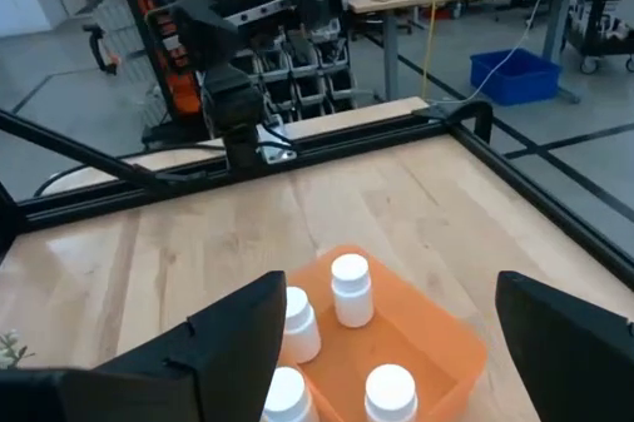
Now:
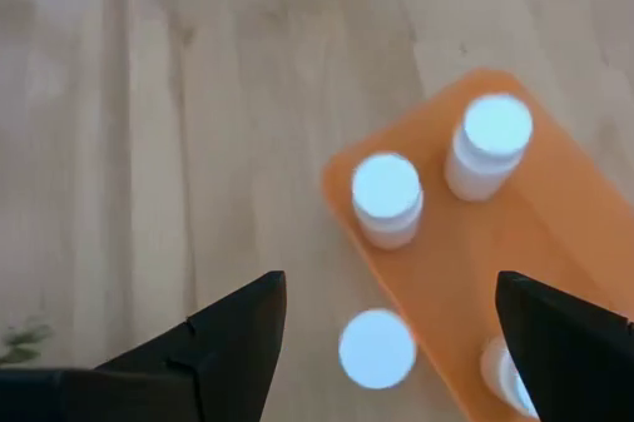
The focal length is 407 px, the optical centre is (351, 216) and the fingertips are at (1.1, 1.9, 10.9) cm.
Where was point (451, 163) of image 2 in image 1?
[335, 302]
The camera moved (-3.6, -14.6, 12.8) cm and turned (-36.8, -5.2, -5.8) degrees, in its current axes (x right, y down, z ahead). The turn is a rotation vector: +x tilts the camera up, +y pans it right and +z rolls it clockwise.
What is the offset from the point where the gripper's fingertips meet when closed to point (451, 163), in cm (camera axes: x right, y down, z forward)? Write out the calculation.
Same point in image 1: (335, 302)
Lens distortion: small
With the camera's turn undone = (335, 302) rotated by (36.8, 5.2, 5.8) degrees = (379, 27)
Disparity in y = 27 − 163 = -136 px
Pixels from centre = 27 − 216 = -189 px
Depth = (focal length × move down − pixels from centre × move ahead) ÷ disparity = (407 × (-14.6) − (-189) × 12.8) ÷ (-136) = (-5942.2 − (-2419.2)) ÷ (-136) = -3523 ÷ (-136) = 25.9 cm
Right of the camera = (x − centre x) × depth ÷ focal length = (451 − 351) × 25.9 ÷ 407 = 6.4 cm
Down from the camera = (y − centre y) × depth ÷ focal length = (163 − 216) × 25.9 ÷ 407 = -3.4 cm
Offset = (right, down, depth) − fingertips = (6.4, -3.4, 25.9) − (1.1, 1.9, 10.9) = (5.3, -5.3, 15.0) cm
Would closing now pinch that exact spot? no
